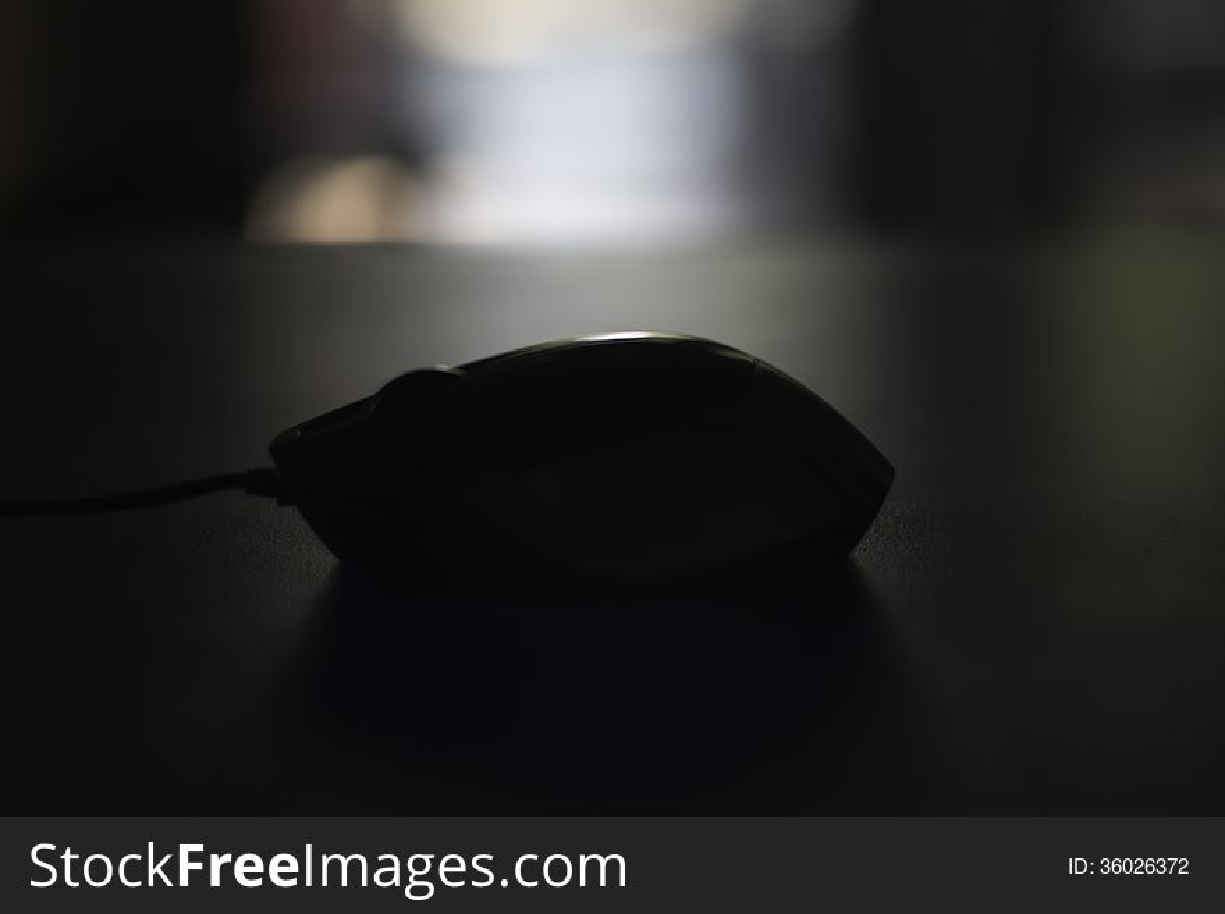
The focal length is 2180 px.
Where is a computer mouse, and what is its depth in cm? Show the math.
Pixel: (583, 466)
Edge pixels: (283, 475), (884, 458)
Apparent size = sqrt((884 - 283)**2 + (475 - 458)**2) = 601 px
Real size ~ 10.1 cm
Distance = focal length * real size / apparent size = 2180 * 10.1 / 601 = 36.6 cm
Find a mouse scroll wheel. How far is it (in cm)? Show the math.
Pixel: (419, 386)
Edge pixels: (375, 399), (464, 373)
Apparent size = sqrt((464 - 375)**2 + (399 - 373)**2) = 93 px
Real size ~ 1.7 cm
Distance = focal length * real size / apparent size = 2180 * 1.7 / 93 = 39.8 cm
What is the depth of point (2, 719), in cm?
31.9
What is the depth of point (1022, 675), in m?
0.331
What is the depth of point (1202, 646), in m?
0.341
